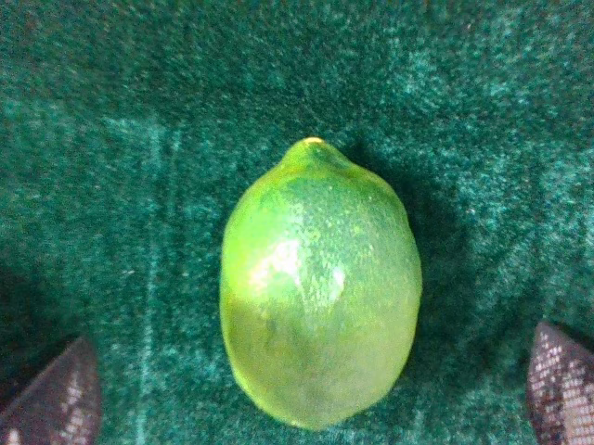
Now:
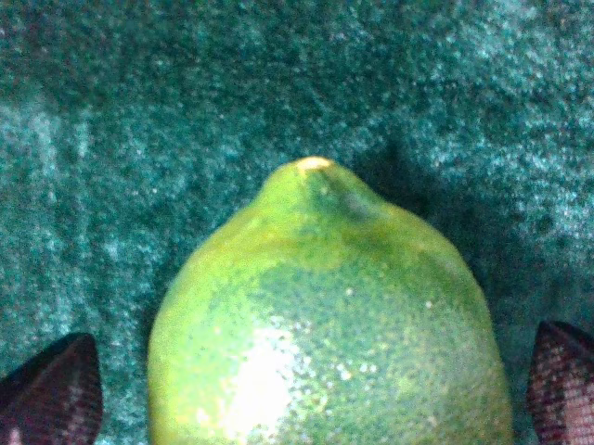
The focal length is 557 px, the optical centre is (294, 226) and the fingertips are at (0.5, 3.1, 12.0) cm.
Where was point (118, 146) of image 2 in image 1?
[197, 145]
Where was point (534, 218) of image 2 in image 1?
[446, 187]
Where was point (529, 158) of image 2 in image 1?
[439, 150]
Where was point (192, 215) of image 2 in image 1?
[238, 187]
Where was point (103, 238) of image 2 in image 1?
[183, 203]
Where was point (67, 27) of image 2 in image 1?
[173, 76]
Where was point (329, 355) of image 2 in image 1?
[321, 215]
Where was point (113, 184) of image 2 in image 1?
[192, 168]
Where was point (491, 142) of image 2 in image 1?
[416, 140]
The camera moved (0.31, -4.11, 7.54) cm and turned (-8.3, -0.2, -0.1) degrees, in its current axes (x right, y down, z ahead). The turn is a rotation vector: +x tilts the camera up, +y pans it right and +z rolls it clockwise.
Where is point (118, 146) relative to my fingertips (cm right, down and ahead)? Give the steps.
Match in image 1: (197, 145)
Lens distortion: small
Corrected for the turn = (197, 145) rotated by (8.3, 0.2, 0.1) degrees = (196, 60)
Shift in y = 60 - 146 = -86 px
Pixels from centre = 60 - 226 = -166 px
Depth = (focal length * move down - pixels from centre * move ahead) / shift = (557 * (-4.11) - (-166) * 7.54) / (-86) = (-2289.27 - (-1251.64)) / (-86) = -1037.63 / (-86) = 12.1 cm
Right of the camera = (x - centre x) * depth / focal length = (118 - 294) * 12.1 / 557 = -3.8 cm
Down from the camera = (y - centre y) * depth / focal length = (146 - 226) * 12.1 / 557 = -1.7 cm
Offset = (right, down, depth) - fingertips = (-3.8, -1.7, 12.1) - (0.5, 3.1, 12.0) = (-4.3, -4.8, 0.1) cm
If I closed now, would that point be between the fingertips? no
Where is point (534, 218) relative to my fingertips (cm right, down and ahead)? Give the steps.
Match in image 1: (446, 187)
Lens distortion: small
Corrected for the turn = (446, 187) rotated by (8.3, 0.2, 0.1) degrees = (451, 105)
Shift in y = 105 - 218 = -113 px
Pixels from centre = 105 - 226 = -121 px
Depth = (focal length * move down - pixels from centre * move ahead) / shift = (557 * (-4.11) - (-121) * 7.54) / (-113) = (-2289.27 - (-912.34)) / (-113) = -1376.93 / (-113) = 12.2 cm
Right of the camera = (x - centre x) * depth / focal length = (534 - 294) * 12.2 / 557 = 5.3 cm
Down from the camera = (y - centre y) * depth / focal length = (218 - 226) * 12.2 / 557 = -0.2 cm
Offset = (right, down, depth) - fingertips = (5.3, -0.2, 12.2) - (0.5, 3.1, 12.0) = (4.8, -3.3, 0.2) cm
If I closed now, would that point be between the fingertips? no
